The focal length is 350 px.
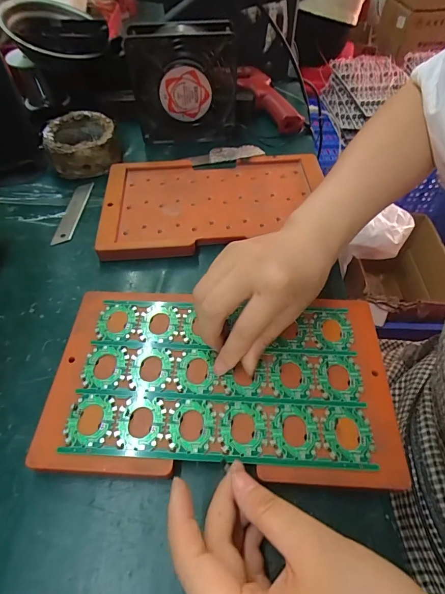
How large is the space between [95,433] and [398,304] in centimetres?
78.7

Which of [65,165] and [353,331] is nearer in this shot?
[353,331]

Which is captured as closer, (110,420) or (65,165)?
(110,420)

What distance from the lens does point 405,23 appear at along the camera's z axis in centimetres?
198.4

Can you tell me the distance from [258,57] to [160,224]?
35.3cm

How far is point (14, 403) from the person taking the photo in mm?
263

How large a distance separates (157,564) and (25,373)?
0.166 meters

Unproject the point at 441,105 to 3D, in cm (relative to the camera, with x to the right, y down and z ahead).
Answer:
(17.9, -15.7, 29.0)

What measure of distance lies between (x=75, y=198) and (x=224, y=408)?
11.70 inches

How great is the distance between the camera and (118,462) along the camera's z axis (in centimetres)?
22.5

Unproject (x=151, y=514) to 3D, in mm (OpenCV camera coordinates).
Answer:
(-44, 135, 220)

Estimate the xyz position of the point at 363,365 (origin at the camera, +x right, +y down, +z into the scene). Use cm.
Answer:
(10.5, 5.0, 26.2)

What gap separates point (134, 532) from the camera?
0.214m

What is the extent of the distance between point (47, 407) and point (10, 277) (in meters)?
0.144

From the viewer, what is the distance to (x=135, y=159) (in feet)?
1.497

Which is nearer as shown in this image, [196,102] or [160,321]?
[160,321]

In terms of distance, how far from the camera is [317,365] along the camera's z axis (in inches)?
10.33

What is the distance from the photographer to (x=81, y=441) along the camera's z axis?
232 millimetres

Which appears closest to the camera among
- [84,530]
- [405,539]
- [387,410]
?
[84,530]

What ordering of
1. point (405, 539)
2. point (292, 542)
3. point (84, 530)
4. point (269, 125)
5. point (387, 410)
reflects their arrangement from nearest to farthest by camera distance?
point (292, 542)
point (84, 530)
point (387, 410)
point (405, 539)
point (269, 125)

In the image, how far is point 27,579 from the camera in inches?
7.93

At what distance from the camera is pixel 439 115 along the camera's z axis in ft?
0.960

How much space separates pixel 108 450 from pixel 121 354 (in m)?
0.069
